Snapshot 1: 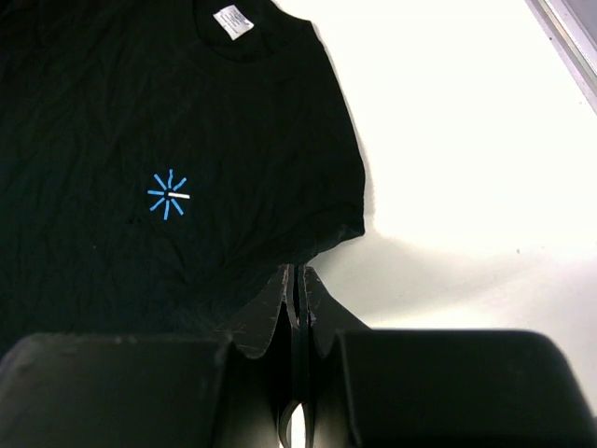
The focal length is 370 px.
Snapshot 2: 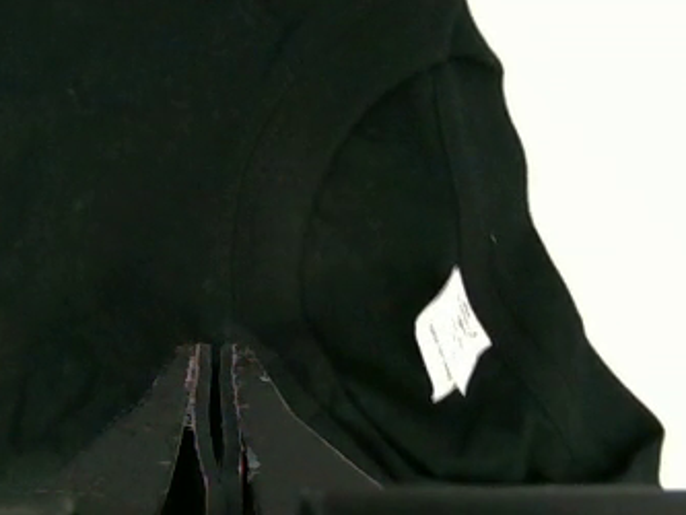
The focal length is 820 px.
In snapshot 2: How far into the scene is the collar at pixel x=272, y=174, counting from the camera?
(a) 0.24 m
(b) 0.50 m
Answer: a
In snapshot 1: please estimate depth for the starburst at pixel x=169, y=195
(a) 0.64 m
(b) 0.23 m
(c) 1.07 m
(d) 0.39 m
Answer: d
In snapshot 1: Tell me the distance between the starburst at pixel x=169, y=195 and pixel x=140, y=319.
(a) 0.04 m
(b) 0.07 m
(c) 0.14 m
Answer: c
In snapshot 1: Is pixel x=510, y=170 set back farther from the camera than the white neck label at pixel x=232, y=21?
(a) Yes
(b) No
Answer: b
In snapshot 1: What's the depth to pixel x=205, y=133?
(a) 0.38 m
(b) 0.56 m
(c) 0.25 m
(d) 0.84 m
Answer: a
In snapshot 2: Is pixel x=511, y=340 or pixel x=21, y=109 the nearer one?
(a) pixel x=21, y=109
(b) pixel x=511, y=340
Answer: a
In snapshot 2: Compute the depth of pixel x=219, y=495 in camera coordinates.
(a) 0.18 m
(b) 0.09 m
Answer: b
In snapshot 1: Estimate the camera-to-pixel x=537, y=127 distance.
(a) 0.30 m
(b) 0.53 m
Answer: a
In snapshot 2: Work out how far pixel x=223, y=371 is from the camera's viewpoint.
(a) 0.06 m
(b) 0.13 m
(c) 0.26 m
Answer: b
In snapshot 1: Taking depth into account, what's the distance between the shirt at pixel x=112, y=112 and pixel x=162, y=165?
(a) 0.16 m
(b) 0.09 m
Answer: b
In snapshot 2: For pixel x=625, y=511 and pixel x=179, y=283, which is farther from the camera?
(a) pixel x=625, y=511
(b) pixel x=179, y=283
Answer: b
